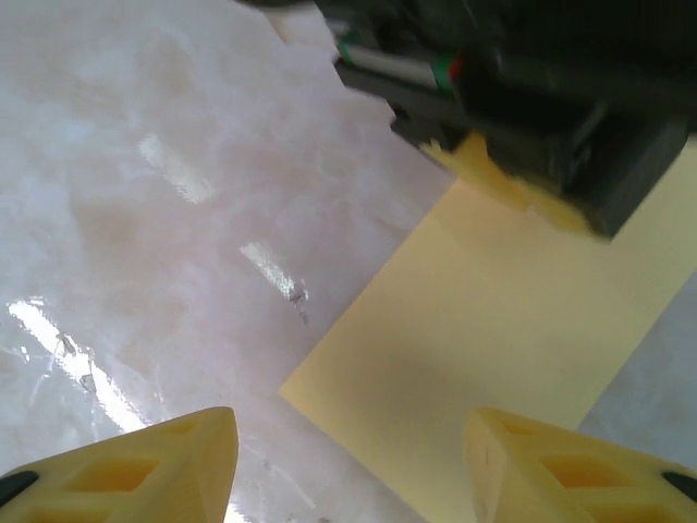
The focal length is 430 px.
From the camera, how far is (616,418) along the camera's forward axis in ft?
0.537

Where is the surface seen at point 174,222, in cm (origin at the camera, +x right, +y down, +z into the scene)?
(-6.5, -1.6, 15.9)

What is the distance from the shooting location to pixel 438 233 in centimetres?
16.5

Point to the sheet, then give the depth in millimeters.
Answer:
[512,327], 164 millimeters

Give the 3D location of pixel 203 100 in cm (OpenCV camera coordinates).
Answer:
(-5.6, -6.4, 16.4)

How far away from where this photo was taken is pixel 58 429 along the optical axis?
149 mm

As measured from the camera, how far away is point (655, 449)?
16.4 centimetres

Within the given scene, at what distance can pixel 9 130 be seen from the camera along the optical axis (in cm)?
15.8

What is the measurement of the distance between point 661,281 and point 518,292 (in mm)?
60

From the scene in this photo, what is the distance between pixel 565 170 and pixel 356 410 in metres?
0.109

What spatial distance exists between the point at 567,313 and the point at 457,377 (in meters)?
0.051

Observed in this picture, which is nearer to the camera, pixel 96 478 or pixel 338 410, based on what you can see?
pixel 96 478

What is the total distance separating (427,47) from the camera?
9.1 centimetres

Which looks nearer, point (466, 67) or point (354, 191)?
point (466, 67)

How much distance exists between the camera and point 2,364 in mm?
150

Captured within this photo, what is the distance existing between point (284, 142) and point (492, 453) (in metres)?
0.130

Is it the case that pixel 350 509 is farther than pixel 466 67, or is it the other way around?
pixel 350 509

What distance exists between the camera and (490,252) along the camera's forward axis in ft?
0.545
